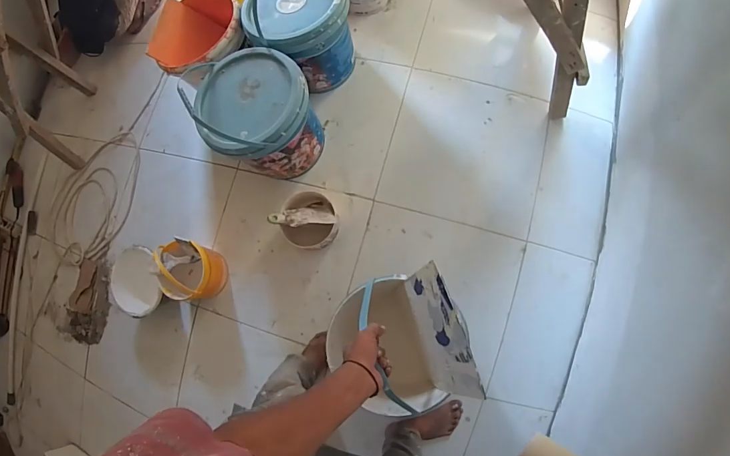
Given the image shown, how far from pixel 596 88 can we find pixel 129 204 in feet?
6.478

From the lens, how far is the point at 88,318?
1461 mm

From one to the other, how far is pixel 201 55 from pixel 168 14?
0.238 m

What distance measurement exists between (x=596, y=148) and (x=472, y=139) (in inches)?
18.21

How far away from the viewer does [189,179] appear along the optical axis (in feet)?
4.821

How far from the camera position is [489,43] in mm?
1397

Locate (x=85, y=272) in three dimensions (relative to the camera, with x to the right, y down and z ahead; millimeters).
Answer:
(-1237, 178, 1509)

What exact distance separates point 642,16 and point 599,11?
39.4 centimetres

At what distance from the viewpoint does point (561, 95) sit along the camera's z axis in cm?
116.0

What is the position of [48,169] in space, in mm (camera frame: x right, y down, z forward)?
(-1674, -335, 1691)

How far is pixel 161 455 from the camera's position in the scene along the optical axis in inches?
9.42

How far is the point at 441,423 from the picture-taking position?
3.776 feet

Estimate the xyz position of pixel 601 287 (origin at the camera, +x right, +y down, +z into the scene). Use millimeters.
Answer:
(720, 173, 1098)

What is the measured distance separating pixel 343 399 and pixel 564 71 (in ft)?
3.459

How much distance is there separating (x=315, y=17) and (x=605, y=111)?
1080 millimetres

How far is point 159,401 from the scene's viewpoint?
1.380 meters

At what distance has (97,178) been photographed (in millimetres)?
1594

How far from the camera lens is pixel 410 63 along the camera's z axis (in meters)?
1.403

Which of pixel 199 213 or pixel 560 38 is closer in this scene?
pixel 560 38
